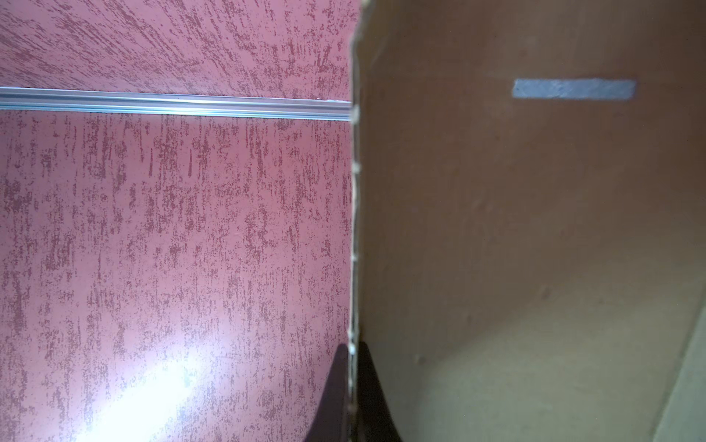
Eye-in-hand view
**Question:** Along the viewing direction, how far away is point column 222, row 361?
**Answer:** ~59.9 centimetres

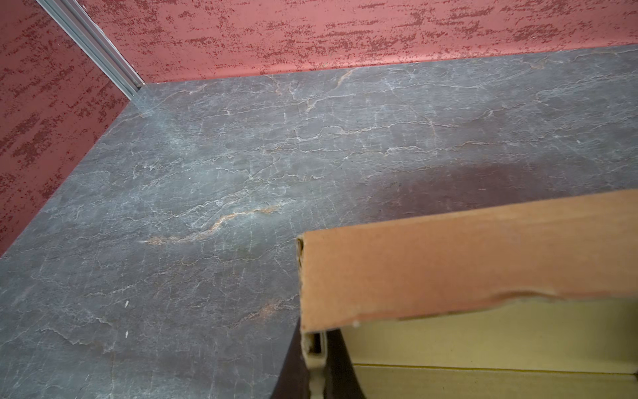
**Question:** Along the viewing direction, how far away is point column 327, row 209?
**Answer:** ~24.7 centimetres

